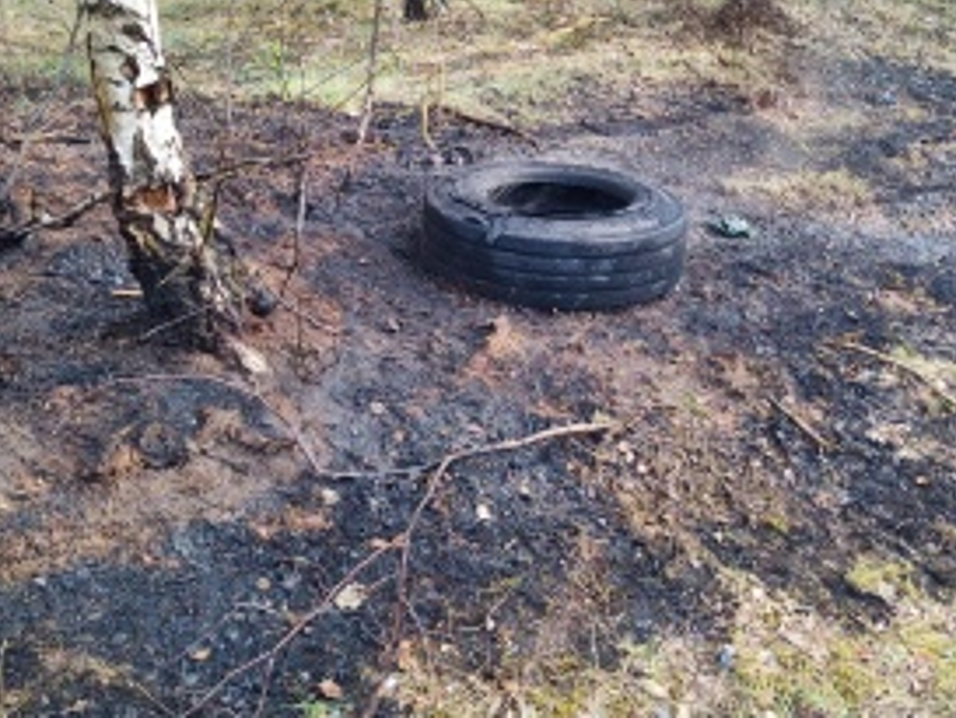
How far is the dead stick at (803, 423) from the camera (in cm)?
421.1
